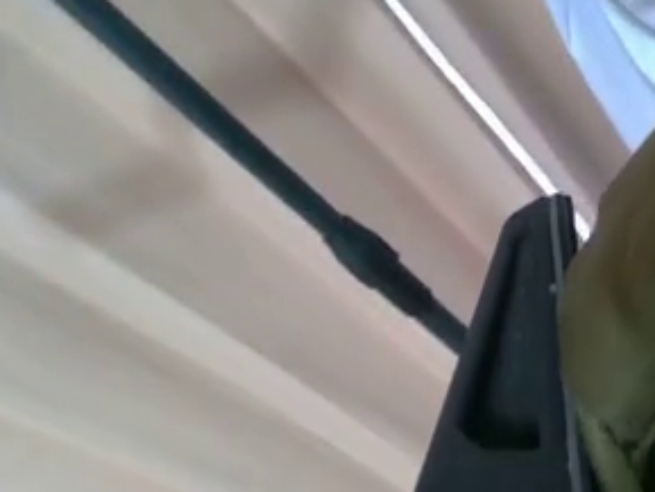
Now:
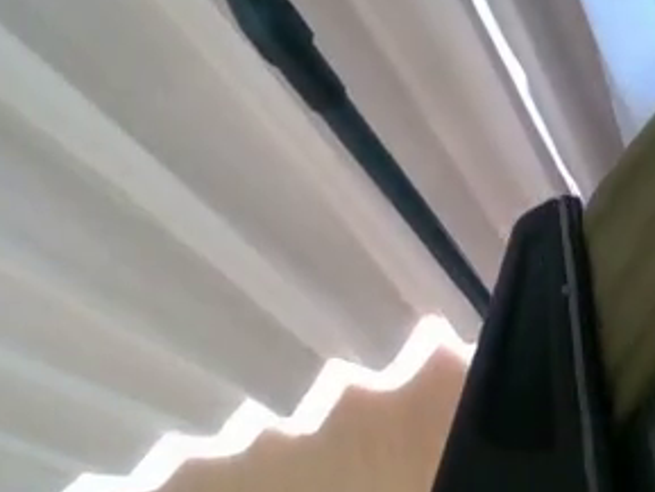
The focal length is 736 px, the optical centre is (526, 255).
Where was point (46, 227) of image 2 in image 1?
[180, 428]
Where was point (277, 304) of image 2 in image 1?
[387, 459]
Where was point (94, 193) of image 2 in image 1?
[217, 391]
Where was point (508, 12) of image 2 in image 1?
[551, 165]
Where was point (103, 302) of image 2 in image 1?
[234, 485]
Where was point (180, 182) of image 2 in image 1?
[289, 367]
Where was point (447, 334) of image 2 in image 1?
hidden
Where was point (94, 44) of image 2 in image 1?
[206, 268]
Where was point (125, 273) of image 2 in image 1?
[251, 455]
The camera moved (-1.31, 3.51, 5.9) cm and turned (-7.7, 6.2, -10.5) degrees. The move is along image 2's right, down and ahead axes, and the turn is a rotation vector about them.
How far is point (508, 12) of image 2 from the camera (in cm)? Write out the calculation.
Same point in image 1: (551, 165)
Lens distortion: small
With the camera's turn undone = (551, 165) rotated by (7.7, -6.2, 10.5) degrees = (497, 62)
Shift in y = 62 − 12 = 50 px
Pixels from centre = 62 − 255 = -193 px
Depth = (focal length × move down − pixels from centre × move ahead) / shift = (736 × 3.51 − (-193) × 5.9) / 50 = (2583.36 − (-1138.7)) / 50 = 3722.06 / 50 = 74.4 cm
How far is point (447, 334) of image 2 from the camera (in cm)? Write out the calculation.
Same point in image 1: hidden, so can't triangulate
Depth by eye ≈ 116.7 cm
